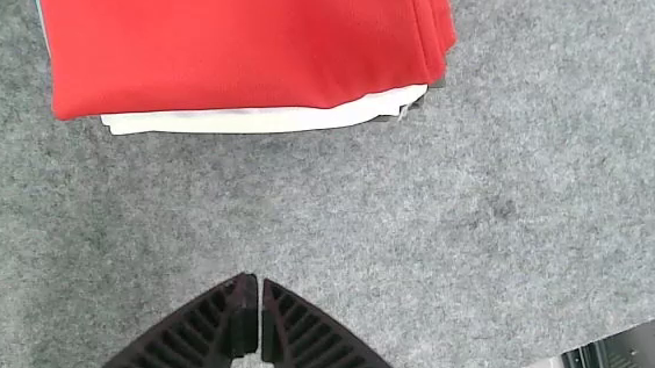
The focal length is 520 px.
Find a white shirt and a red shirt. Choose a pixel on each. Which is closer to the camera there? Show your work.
White shirt: pixel (260, 117), depth ~ 21.9 cm
Red shirt: pixel (237, 7), depth ~ 18.2 cm
Depths: 18.2 < 21.9
Closer to the camera: red shirt
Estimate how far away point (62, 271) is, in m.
0.256
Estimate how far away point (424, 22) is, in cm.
16.9
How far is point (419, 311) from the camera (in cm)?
29.9
